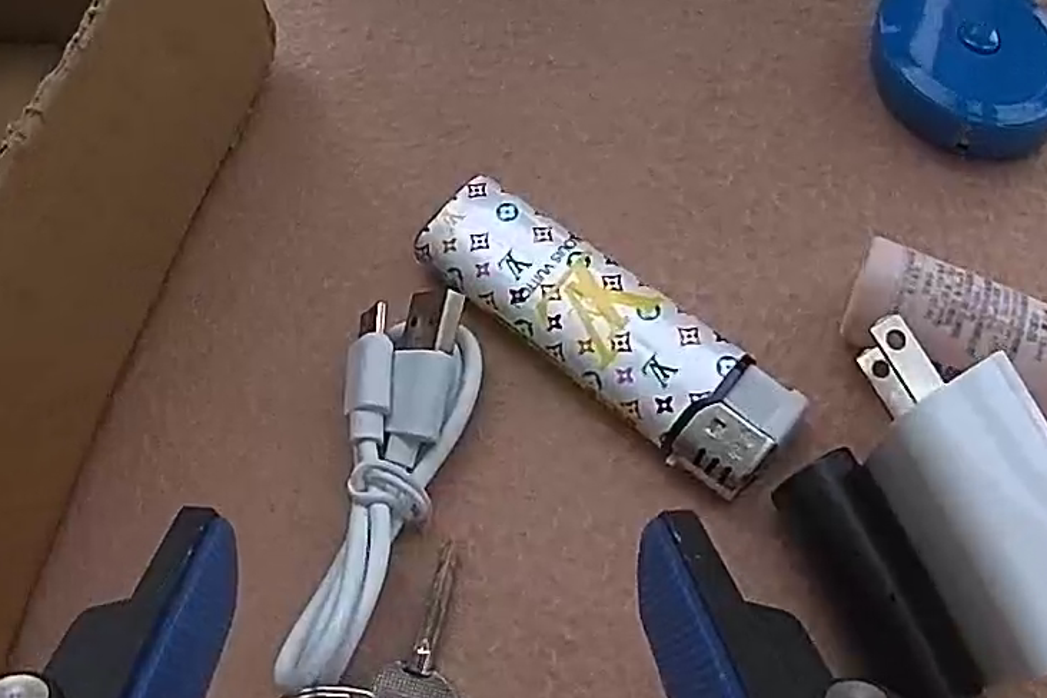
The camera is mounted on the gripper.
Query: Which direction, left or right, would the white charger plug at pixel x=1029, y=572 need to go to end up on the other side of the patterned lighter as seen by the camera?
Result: left
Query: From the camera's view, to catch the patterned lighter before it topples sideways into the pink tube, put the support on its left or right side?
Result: right
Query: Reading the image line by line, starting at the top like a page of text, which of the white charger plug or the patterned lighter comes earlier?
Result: the patterned lighter
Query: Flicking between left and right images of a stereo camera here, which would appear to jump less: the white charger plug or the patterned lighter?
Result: the patterned lighter
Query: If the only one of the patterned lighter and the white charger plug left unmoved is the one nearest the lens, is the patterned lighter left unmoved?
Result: no
